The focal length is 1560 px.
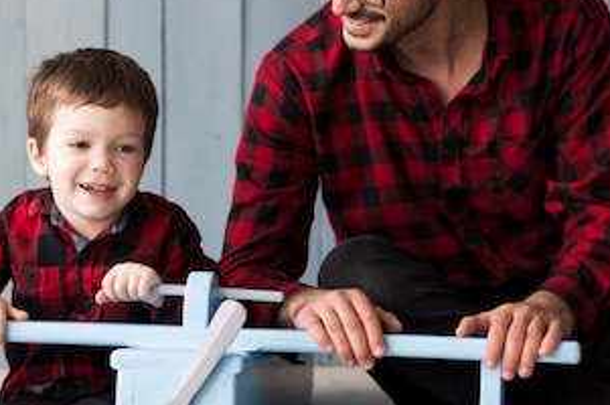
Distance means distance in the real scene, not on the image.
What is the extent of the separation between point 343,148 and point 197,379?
1.41 feet

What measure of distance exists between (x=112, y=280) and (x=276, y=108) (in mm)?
333

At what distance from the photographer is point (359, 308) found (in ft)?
5.30

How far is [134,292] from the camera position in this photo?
166 cm

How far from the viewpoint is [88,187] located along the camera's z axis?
1781 mm

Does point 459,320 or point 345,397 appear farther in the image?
point 345,397

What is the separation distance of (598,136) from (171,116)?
95cm

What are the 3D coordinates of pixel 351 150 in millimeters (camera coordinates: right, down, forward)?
(57, -63, 1898)

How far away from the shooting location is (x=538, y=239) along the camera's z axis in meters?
1.92

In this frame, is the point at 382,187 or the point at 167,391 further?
the point at 382,187

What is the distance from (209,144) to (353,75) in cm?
76

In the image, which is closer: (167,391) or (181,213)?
(167,391)

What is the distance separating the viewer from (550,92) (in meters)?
1.85

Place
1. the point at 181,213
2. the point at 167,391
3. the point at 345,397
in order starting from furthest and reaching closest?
the point at 345,397
the point at 181,213
the point at 167,391

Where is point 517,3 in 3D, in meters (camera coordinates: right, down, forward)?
(0.25, -0.24, 1.87)

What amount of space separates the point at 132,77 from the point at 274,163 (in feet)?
0.67

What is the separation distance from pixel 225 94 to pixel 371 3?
886 millimetres

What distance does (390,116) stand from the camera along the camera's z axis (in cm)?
188

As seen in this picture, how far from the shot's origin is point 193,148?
2.60 m

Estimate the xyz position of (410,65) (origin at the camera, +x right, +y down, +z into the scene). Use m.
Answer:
(0.13, -0.16, 1.87)

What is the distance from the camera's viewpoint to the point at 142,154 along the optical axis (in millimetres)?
1819

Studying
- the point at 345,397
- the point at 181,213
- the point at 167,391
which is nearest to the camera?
the point at 167,391

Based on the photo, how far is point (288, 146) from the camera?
189 centimetres
